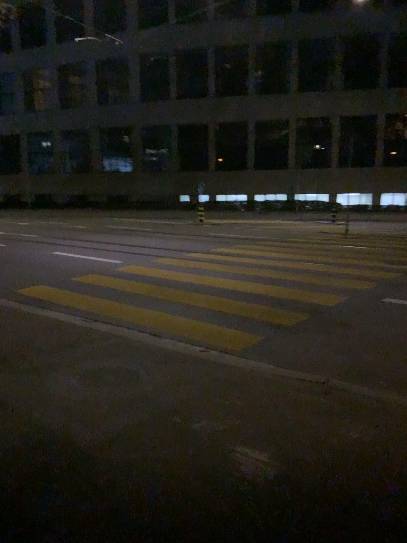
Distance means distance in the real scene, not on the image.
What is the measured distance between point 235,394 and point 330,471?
3.72 feet

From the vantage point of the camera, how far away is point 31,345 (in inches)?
184

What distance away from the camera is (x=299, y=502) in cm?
220

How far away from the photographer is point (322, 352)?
4.47 m

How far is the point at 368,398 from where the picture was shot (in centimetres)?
332

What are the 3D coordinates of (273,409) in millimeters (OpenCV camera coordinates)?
(502, 1018, 3205)

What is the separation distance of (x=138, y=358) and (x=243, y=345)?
1.13 metres

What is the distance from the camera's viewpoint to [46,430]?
2965 millimetres

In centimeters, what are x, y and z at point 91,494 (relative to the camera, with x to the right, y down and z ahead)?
(-57, 116, 231)

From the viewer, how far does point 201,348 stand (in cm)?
476

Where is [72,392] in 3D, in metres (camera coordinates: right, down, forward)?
(-1.03, 1.00, 3.57)

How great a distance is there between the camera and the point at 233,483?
7.78 ft

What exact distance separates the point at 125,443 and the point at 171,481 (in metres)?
0.51

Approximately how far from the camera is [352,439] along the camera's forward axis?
9.07 ft

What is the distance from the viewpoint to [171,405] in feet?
10.9

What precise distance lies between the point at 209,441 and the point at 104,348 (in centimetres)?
222
